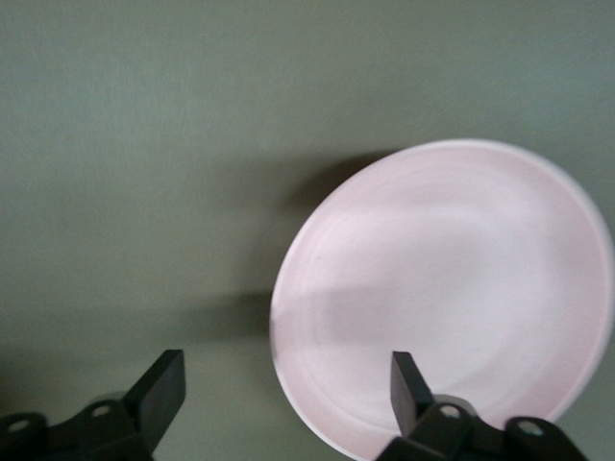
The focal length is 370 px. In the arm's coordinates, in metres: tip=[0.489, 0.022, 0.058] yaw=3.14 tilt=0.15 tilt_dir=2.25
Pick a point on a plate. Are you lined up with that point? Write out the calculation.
Plate: pixel (459, 254)
Spot straight below the gripper: (284, 326)
Gap right in the picture ≈ 0.111 m
Gap up in the picture ≈ 0.033 m
Picture right, in the arm's axes = (cos(yaw), sin(yaw)) = (cos(3.14), sin(3.14)) = (-1.000, 0.002)
Picture up, in the arm's axes = (-sin(yaw), cos(yaw)) = (-0.002, -1.000)
Move = gap right × picture right + gap up × picture up = 0.111 × (-1.000, 0.002) + 0.033 × (-0.002, -1.000) = (-0.111, -0.033) m
Goal = tip + move = (0.489, 0.022) + (-0.111, -0.033) = (0.378, -0.011) m
Length of the move = √((-0.111)² + (-0.033)²) = 0.116 m
Lined up (within 0.02 m)? 0.116 ≥ 0.02, so no
